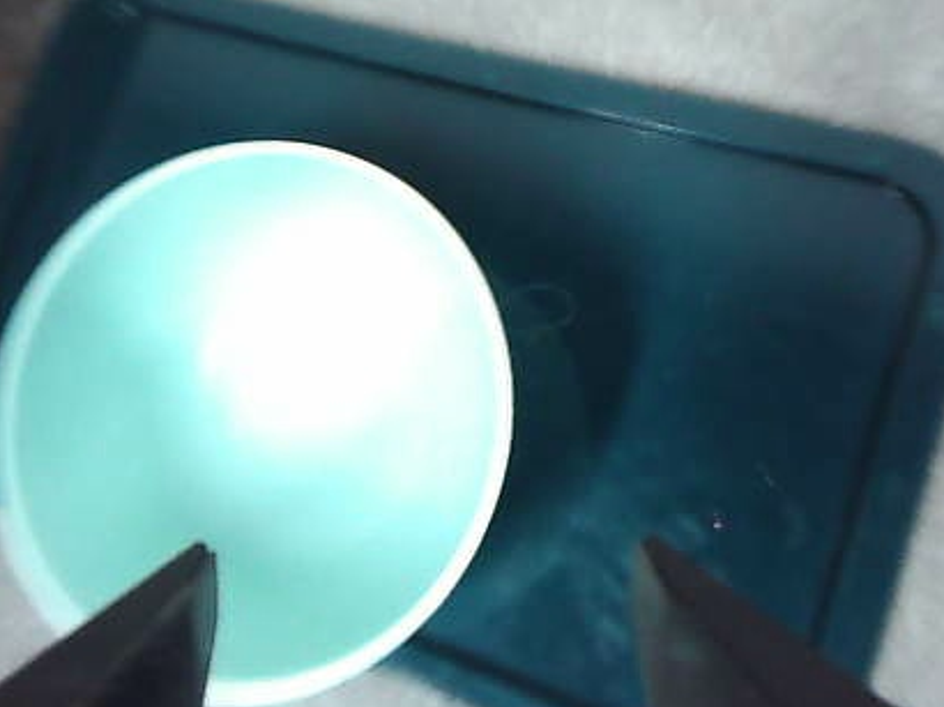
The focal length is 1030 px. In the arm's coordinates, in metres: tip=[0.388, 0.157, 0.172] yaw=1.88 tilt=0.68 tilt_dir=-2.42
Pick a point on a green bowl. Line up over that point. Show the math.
Green bowl: pixel (252, 422)
Where the gripper would land: (598, 582)
Error right in the image ≈ -0.091 m
Error up in the image ≈ 0.042 m
Image right, in the arm's axes = (cos(yaw), sin(yaw)) = (cos(1.88), sin(1.88)) = (-0.304, 0.953)
Image up, in the arm's axes = (-sin(yaw), cos(yaw)) = (-0.953, -0.304)
Move = error right · image right + error up · image up = -0.091 · (-0.304, 0.953) + 0.042 · (-0.953, -0.304) = (-0.012, -0.099) m
Target = tip + move = (0.388, 0.157) + (-0.012, -0.099) = (0.376, 0.058) m
Distance to move = √((-0.012)² + (-0.099)²) = 0.100 m
Already lined up (within 0.02 m)? 0.100 ≥ 0.02, so no
